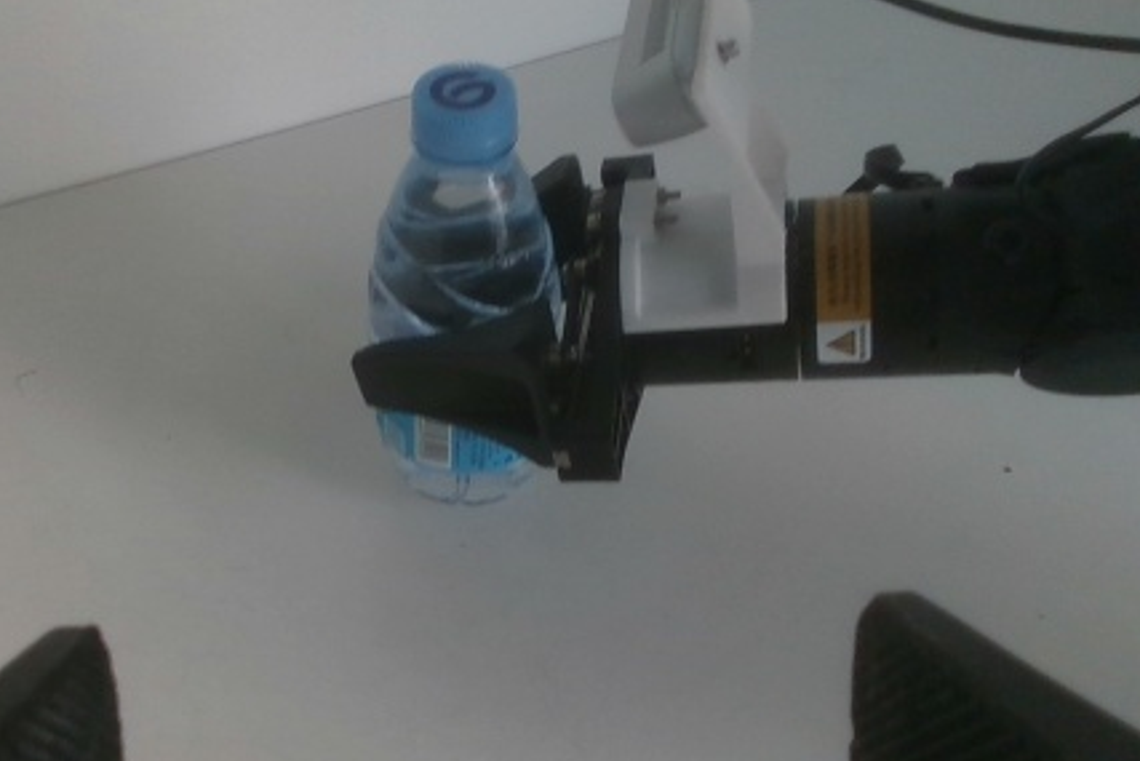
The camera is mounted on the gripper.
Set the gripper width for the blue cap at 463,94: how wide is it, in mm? Maybe 31 mm.
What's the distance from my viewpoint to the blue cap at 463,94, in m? It's 0.353 m away.
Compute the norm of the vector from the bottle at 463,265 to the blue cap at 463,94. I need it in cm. Estimated: 5.1 cm.
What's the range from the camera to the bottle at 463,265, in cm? Close to 37.0 cm.
